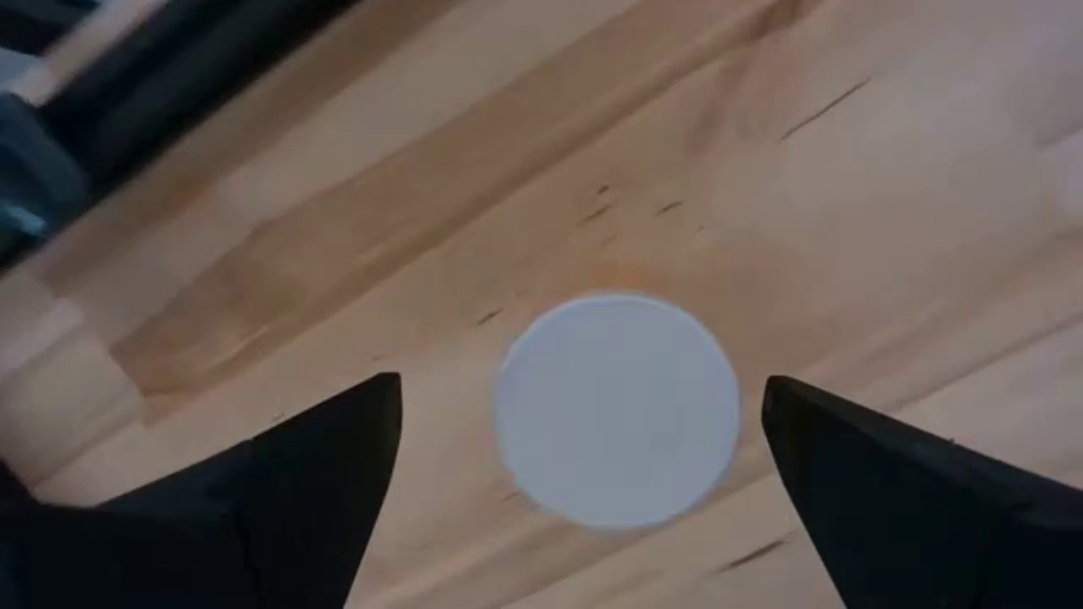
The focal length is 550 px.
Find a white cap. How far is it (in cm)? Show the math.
Pixel: (618, 408)
Opposite edges: (494, 411), (740, 411)
Apparent span = 740 − 494 = 246 px
True span ≈ 4.4 cm
Depth = focal length × true span ÷ apparent span = 550 × 4.4 ÷ 246 = 9.8 cm
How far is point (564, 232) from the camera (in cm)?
15.9
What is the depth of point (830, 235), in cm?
15.3
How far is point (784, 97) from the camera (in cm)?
14.7
